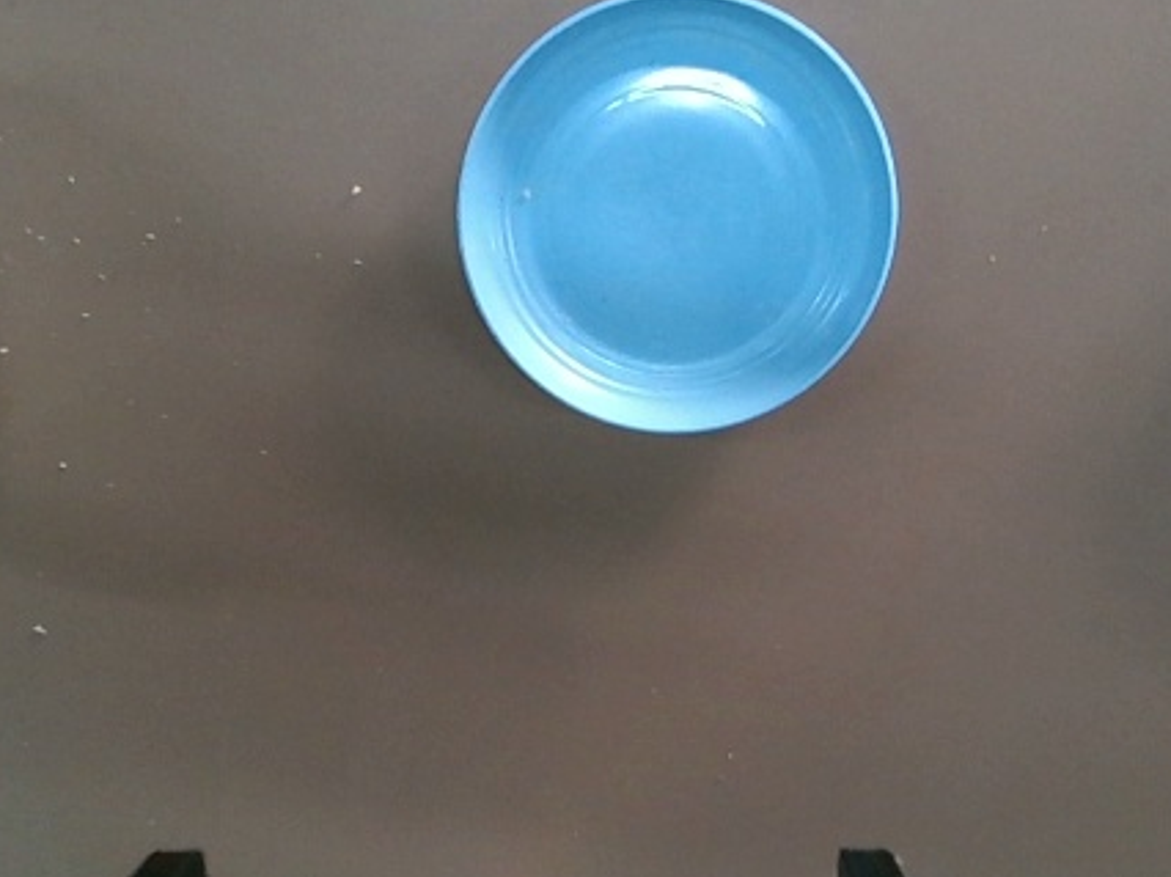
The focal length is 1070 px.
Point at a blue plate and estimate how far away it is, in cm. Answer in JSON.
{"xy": [680, 182], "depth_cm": 49.4}
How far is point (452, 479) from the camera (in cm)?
55.3
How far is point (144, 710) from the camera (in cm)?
60.4
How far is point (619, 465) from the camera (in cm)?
55.0
